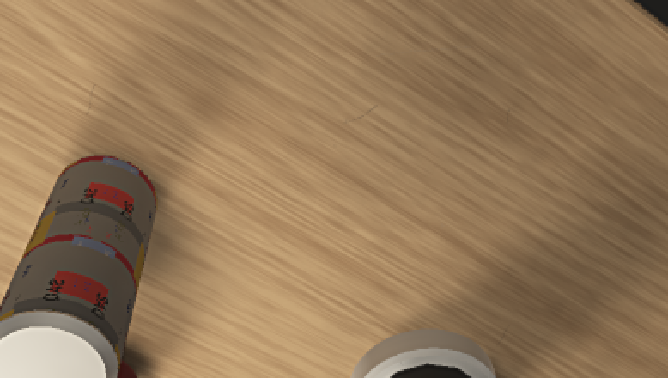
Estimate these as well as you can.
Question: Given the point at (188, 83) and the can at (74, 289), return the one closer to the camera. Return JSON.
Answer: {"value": "can at (74, 289)"}

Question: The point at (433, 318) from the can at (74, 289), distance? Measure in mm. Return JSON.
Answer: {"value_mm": 233}

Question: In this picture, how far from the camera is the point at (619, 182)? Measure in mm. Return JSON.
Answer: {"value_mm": 460}

